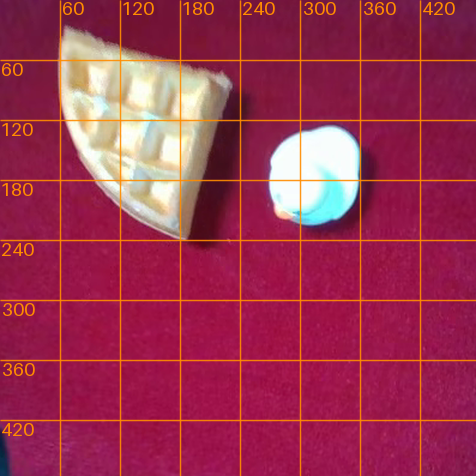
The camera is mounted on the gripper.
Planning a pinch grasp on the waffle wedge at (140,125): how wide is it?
73 millimetres
